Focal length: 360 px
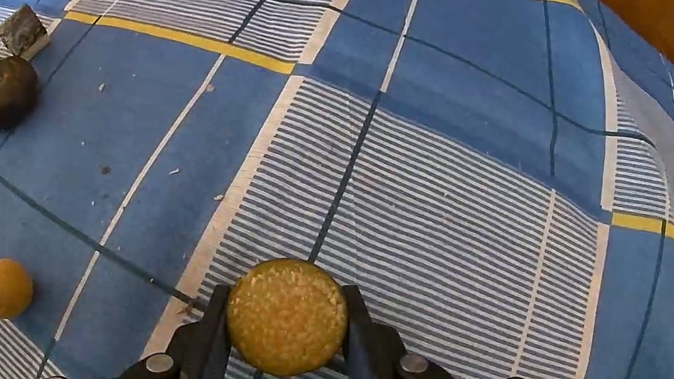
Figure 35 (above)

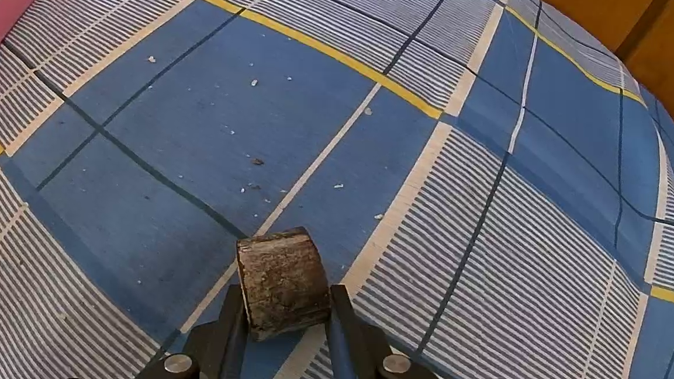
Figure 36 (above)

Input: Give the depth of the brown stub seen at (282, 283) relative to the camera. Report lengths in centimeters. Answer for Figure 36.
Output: Approximately 10.6 centimetres.
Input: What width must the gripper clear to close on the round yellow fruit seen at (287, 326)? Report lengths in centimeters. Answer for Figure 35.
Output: Approximately 3.6 centimetres.
